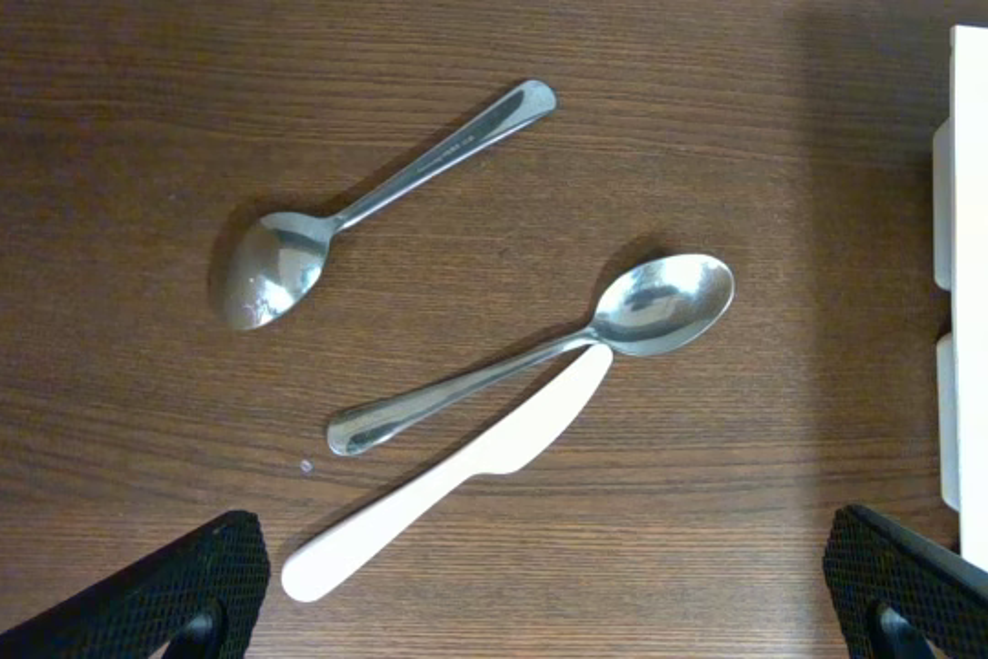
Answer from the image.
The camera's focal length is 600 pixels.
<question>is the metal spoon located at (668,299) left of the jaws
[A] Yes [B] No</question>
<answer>[B]</answer>
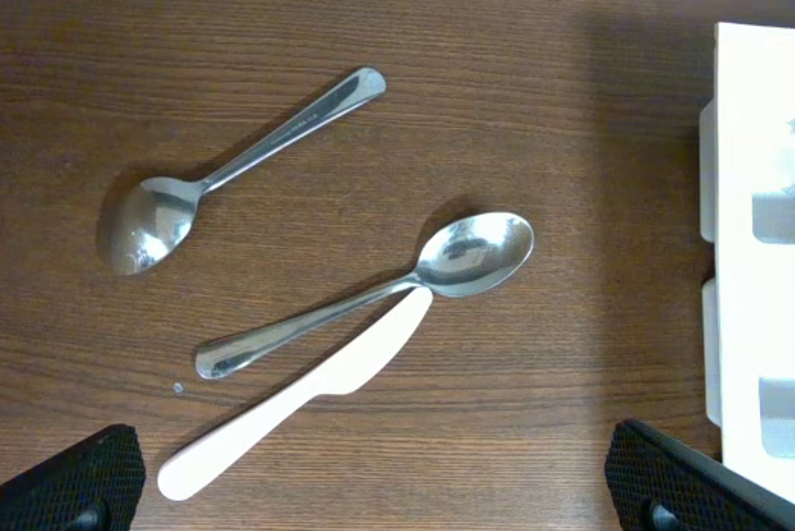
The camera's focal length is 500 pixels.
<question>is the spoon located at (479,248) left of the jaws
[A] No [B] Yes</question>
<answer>[A]</answer>
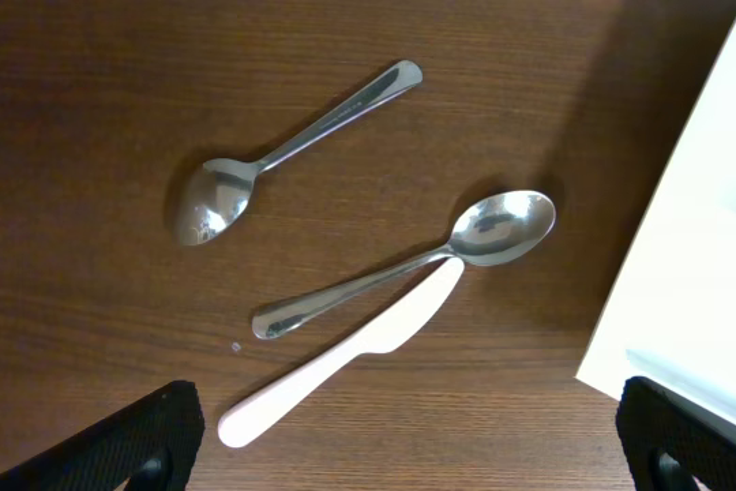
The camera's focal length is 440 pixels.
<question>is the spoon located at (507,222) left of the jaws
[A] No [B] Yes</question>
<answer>[A]</answer>
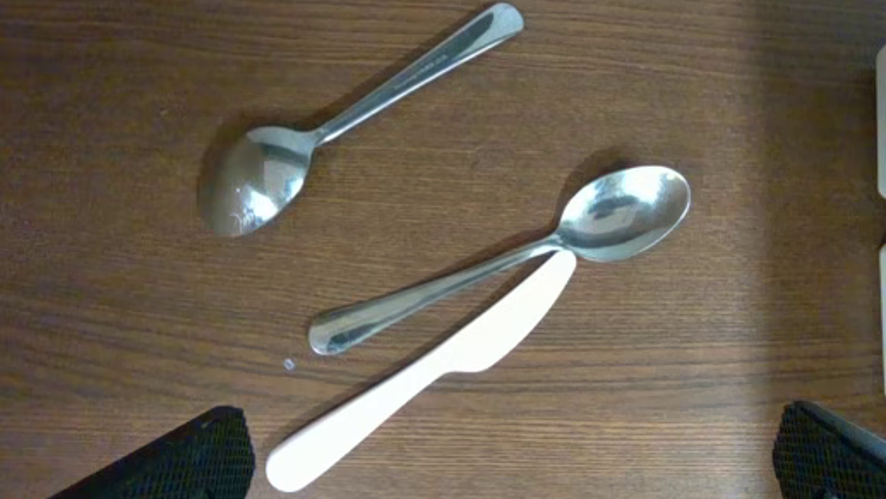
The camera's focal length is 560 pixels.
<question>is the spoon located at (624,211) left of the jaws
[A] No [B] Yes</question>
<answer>[A]</answer>
